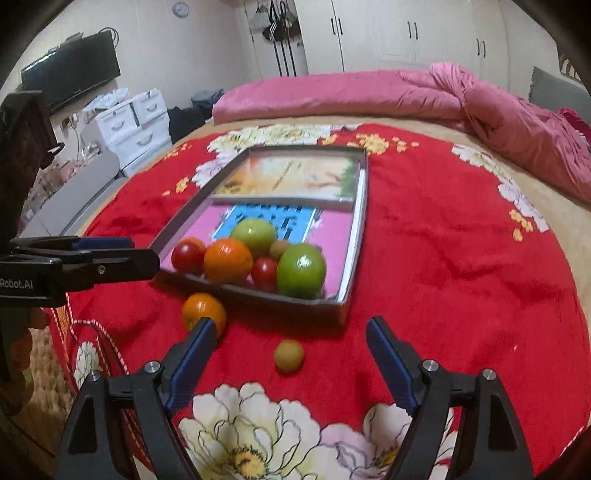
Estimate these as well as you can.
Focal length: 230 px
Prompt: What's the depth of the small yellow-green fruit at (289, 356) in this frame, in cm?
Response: 15.2 cm

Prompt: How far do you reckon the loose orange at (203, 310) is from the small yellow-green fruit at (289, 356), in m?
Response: 0.079 m

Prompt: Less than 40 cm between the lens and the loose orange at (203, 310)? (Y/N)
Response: Y

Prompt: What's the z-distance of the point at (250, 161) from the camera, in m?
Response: 0.392 m

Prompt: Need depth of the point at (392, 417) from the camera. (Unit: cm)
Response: 11.1 cm

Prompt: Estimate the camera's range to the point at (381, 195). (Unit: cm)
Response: 27.5 cm

